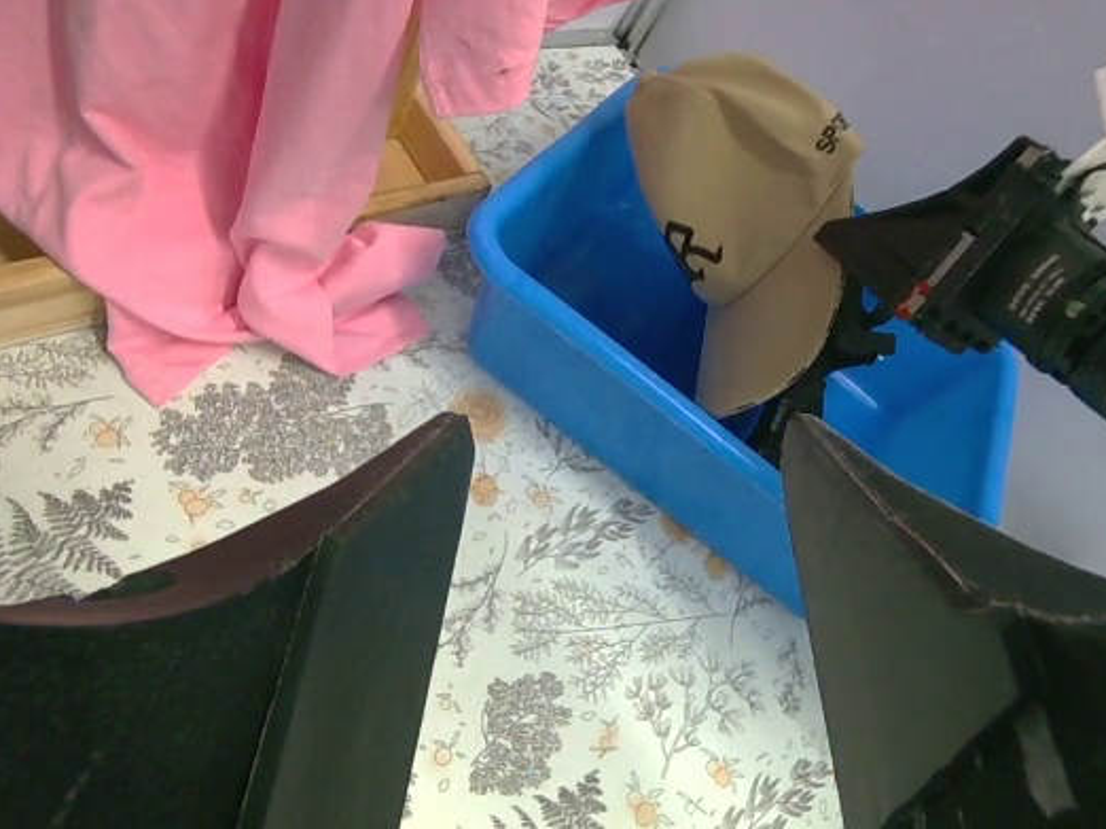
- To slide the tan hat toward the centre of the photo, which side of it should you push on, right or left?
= right
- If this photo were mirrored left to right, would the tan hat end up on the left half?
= yes
